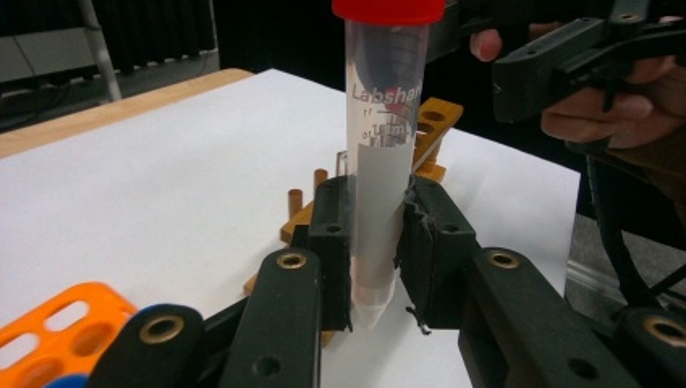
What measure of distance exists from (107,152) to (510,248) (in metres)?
0.41

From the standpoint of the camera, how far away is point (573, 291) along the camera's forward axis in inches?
44.81

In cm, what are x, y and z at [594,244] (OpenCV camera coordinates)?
(95.7, 19.2, 131.6)

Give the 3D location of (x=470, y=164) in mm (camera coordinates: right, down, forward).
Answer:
(158, -37, 430)

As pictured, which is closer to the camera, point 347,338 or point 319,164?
point 347,338

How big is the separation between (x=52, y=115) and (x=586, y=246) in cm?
233.9

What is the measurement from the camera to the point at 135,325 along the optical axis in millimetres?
58

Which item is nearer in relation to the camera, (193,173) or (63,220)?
(63,220)

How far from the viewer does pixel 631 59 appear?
0.402 ft

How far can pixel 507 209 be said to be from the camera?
0.36 meters

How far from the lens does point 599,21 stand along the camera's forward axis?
0.12 metres

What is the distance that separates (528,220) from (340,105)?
30.5 centimetres

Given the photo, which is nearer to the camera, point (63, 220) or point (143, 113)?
point (63, 220)

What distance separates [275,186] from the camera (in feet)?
1.16

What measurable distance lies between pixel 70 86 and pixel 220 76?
1776 mm

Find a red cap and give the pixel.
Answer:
(389,10)

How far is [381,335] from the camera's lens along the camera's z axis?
234 millimetres

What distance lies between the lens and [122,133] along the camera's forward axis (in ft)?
1.32
